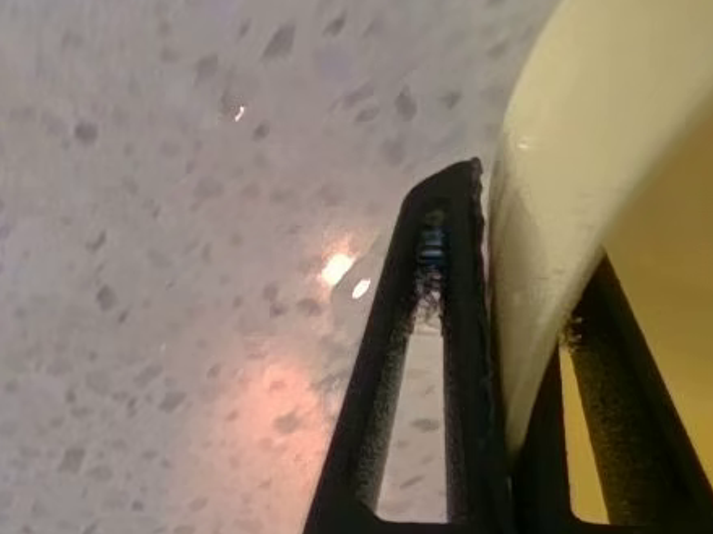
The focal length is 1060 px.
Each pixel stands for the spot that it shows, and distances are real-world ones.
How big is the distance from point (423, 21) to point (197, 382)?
0.215 ft

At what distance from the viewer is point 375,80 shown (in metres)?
0.129

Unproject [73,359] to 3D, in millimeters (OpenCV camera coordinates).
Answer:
(-40, 13, 153)

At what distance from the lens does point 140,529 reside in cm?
17.9

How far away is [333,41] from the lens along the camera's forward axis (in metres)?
0.125

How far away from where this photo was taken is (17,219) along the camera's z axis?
137 millimetres

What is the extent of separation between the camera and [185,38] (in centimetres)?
12.3

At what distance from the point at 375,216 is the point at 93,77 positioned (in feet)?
0.137

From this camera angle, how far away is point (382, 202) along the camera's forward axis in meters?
0.142

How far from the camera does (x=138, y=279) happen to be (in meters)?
0.145

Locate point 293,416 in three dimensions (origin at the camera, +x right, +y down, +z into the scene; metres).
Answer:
(-0.009, 0.023, 0.166)

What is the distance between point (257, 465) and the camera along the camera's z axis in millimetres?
172

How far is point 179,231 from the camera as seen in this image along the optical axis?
14.1cm

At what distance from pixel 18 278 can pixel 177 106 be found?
0.035 meters

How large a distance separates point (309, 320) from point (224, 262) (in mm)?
17

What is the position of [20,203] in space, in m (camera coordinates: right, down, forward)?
(-0.043, -0.008, 0.135)
